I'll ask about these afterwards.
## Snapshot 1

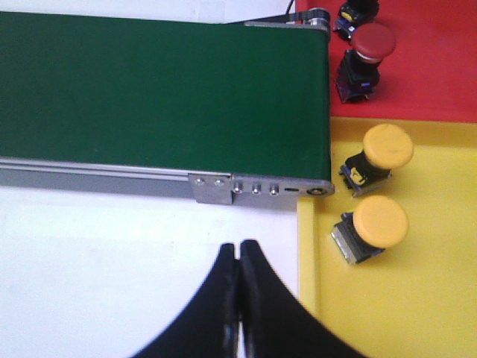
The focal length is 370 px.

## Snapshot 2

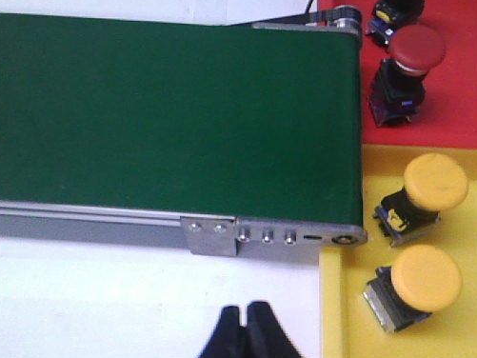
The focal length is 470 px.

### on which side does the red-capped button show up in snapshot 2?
right

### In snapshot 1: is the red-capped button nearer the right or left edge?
right

